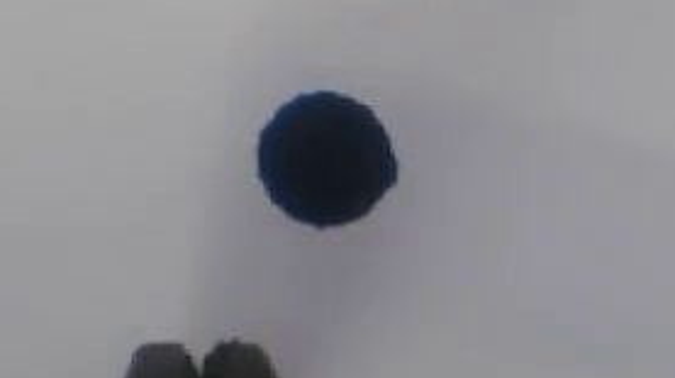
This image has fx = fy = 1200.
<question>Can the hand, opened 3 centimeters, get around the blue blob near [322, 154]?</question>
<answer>Yes</answer>
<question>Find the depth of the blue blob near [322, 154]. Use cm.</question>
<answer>Around 14.1 centimeters.</answer>
